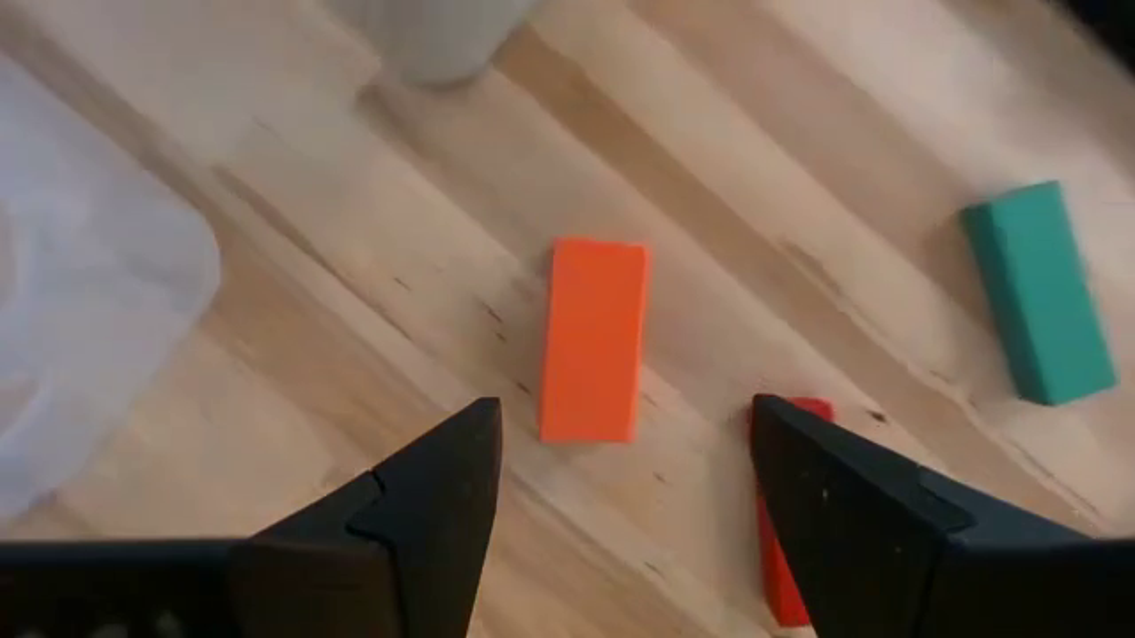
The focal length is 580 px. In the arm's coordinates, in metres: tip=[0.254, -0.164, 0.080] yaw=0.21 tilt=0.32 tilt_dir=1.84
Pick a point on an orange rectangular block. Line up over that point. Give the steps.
Orange rectangular block: pixel (594, 337)
Spot straight below the gripper: (617, 372)
Offset right in the picture ~ -0.007 m
Offset up in the picture ~ 0.011 m
Picture right, in the arm's axes = (cos(yaw), sin(yaw)) = (cos(0.21), sin(0.21)) = (0.978, 0.208)
Picture up, in the arm's axes = (-sin(yaw), cos(yaw)) = (-0.208, 0.978)
Move = offset right * picture right + offset up * picture up = -0.007 * (0.978, 0.208) + 0.011 * (-0.208, 0.978) = (-0.009, 0.009) m
Goal = tip + move = (0.254, -0.164) + (-0.009, 0.009) = (0.245, -0.155) m
Distance to move = sqrt((-0.009)**2 + 0.009**2) = 0.013 m
Already lined up (within 0.02 m)? 0.013 < 0.02, so yes
